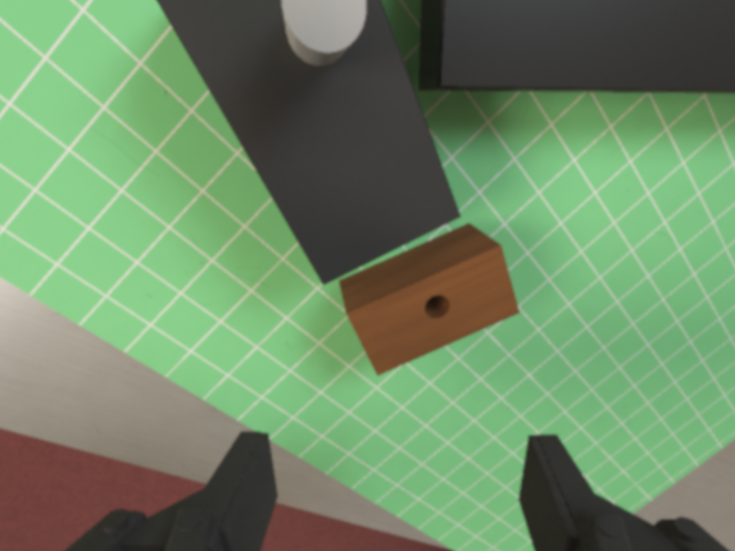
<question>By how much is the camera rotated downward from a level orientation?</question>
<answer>67 deg.</answer>
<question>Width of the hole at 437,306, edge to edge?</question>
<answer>0.010 m.</answer>
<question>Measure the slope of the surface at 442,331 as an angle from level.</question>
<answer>0 deg.</answer>
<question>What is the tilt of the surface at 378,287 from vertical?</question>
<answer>0 deg.</answer>
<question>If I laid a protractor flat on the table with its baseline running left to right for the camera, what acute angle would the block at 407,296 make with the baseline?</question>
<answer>23 deg.</answer>
